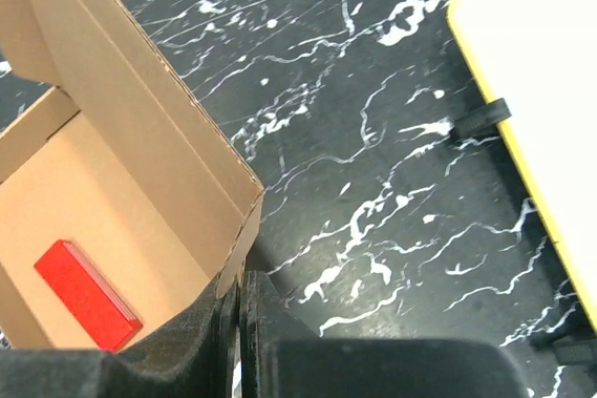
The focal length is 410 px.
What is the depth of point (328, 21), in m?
0.311
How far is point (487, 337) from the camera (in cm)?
26.0
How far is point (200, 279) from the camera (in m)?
0.285
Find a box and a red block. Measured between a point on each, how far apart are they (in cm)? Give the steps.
Box: pixel (115, 166), depth ≈ 30.5 cm
Red block: pixel (80, 287), depth ≈ 28.2 cm
Gap in the image plane ≈ 8.8 cm
Depth gap = 30.5 - 28.2 = 2.3 cm
Straight-line distance = sqrt(gap in the image plane^2 + depth gap^2) = sqrt(8.8^2 + 2.3^2) = 9.1 cm
